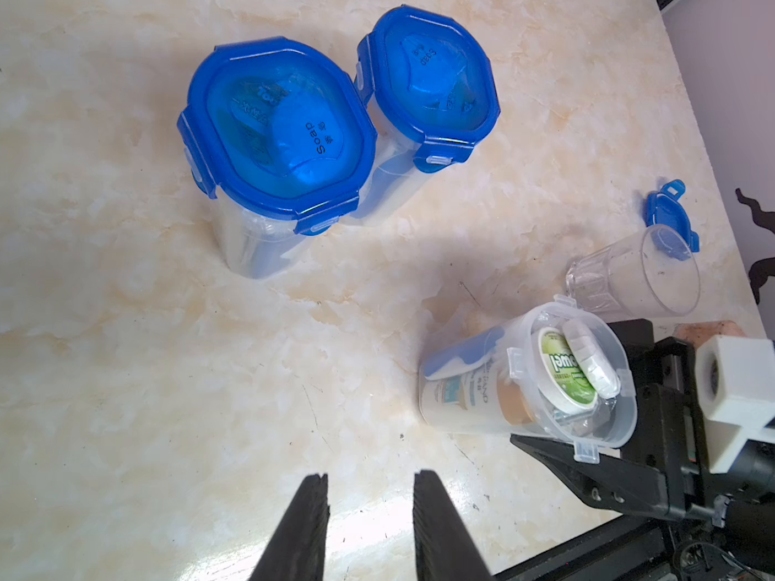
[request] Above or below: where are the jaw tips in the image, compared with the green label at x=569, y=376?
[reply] below
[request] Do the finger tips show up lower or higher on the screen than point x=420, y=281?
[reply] lower
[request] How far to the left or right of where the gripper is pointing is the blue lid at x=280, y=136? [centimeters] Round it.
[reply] 4 cm to the left
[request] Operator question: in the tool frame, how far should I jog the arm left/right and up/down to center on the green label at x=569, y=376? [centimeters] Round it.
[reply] 11 cm to the right and 5 cm down
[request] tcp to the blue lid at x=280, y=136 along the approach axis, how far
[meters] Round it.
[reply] about 0.11 m
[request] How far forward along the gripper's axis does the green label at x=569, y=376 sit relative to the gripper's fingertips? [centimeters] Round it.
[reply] about 10 cm
